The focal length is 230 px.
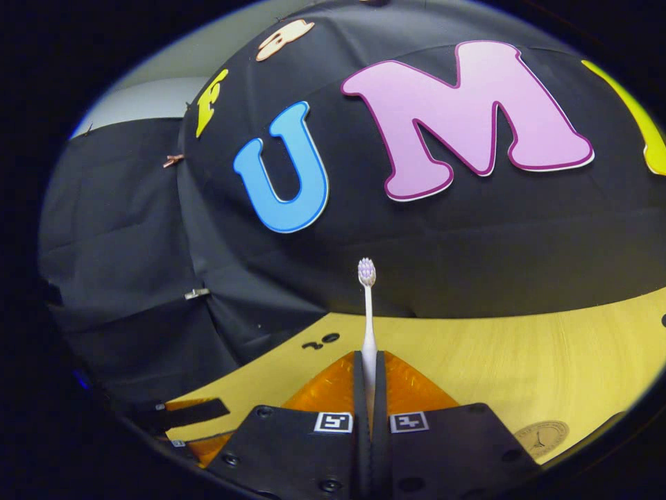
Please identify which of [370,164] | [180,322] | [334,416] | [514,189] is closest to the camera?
[334,416]

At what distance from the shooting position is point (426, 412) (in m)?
0.059

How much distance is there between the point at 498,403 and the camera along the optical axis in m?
0.169

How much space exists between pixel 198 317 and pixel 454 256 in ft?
3.397

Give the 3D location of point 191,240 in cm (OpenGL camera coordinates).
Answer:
(-62.7, 5.1, -84.3)

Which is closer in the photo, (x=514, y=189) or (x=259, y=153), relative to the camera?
(x=514, y=189)

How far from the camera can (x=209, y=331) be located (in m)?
0.881

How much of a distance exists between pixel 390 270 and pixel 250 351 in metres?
0.766

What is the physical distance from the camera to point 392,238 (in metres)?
0.427

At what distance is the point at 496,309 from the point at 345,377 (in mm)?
416

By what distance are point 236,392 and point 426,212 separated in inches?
23.89

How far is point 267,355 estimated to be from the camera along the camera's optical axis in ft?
1.691

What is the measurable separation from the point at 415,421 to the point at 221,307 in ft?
3.124

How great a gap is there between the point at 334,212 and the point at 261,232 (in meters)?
0.266

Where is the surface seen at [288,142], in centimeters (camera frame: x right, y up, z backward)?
(-10.6, 27.3, -44.6)

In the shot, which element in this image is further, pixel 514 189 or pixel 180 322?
pixel 180 322

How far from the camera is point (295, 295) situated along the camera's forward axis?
698mm

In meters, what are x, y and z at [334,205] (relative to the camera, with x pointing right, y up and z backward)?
(0.002, 0.106, -0.467)

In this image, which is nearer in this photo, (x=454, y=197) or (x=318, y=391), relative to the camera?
(x=318, y=391)

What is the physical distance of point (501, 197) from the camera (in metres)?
0.266

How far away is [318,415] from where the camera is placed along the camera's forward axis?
0.065 metres

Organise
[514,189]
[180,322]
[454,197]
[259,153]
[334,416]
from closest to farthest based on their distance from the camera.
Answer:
[334,416], [514,189], [454,197], [259,153], [180,322]

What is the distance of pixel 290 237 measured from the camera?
1.903 feet
